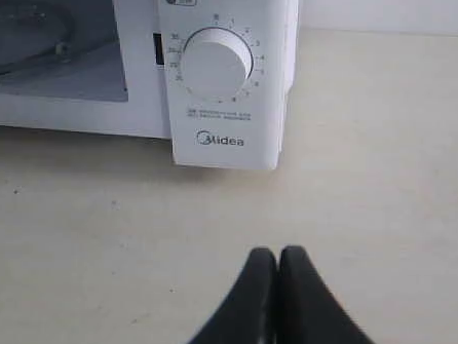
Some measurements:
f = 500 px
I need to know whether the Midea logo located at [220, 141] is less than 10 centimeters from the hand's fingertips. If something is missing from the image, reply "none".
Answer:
No.
